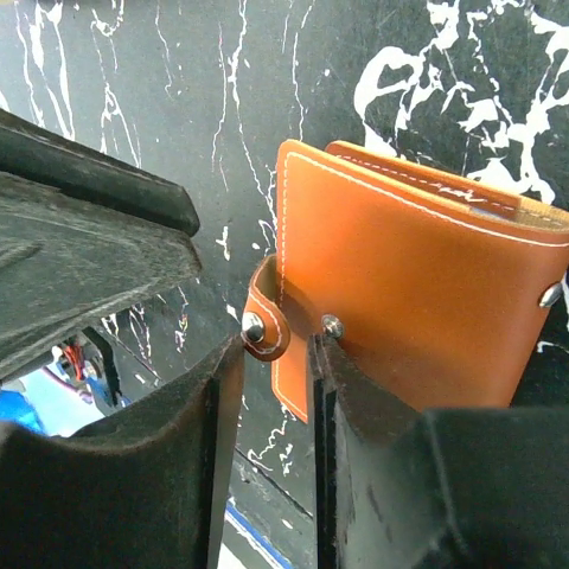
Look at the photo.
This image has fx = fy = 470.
Q1. Are my finger tips less than 11cm off from the wallet?
A. No B. Yes
A1. B. Yes

